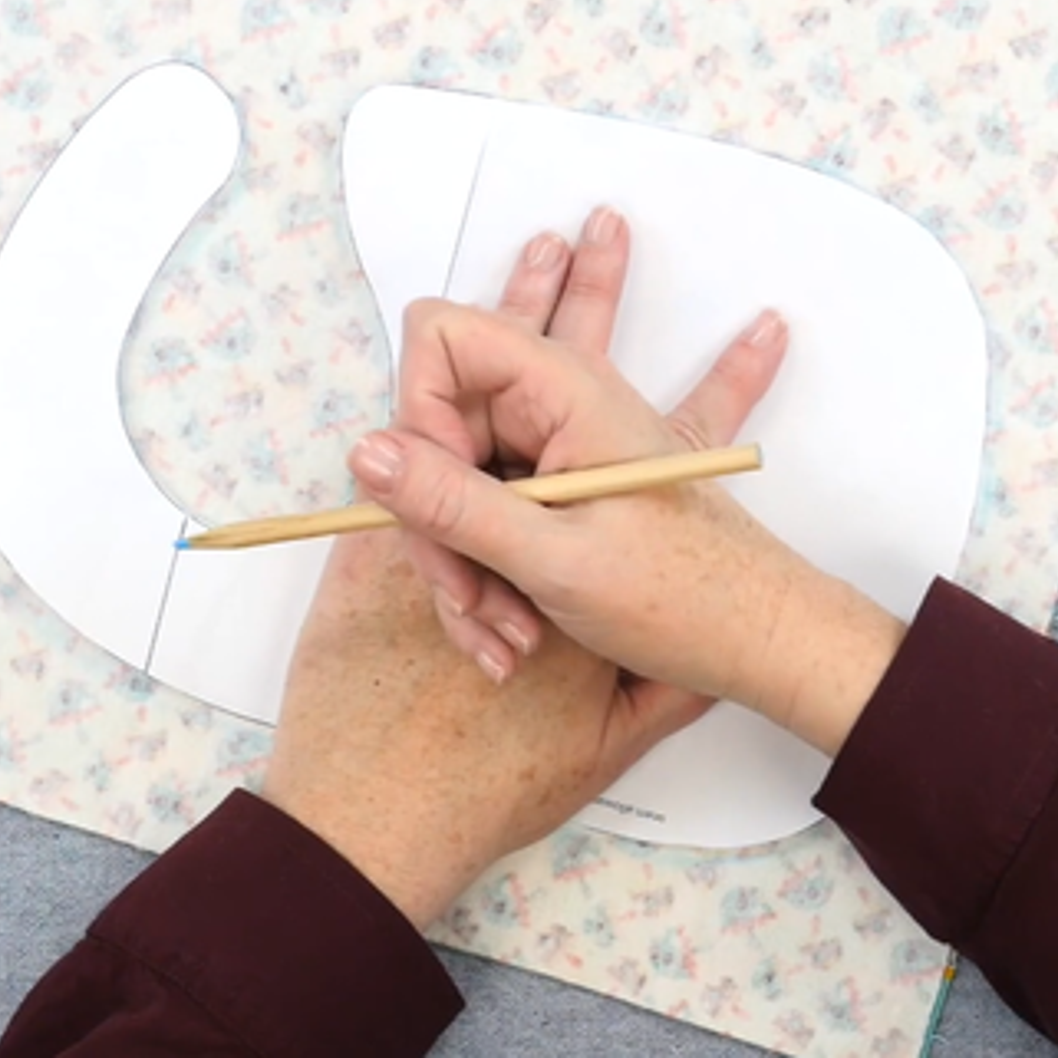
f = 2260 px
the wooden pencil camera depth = 549 millimeters
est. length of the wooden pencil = 142 millimeters
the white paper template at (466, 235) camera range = 662 millimeters
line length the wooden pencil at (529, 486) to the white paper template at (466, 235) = 136 millimeters
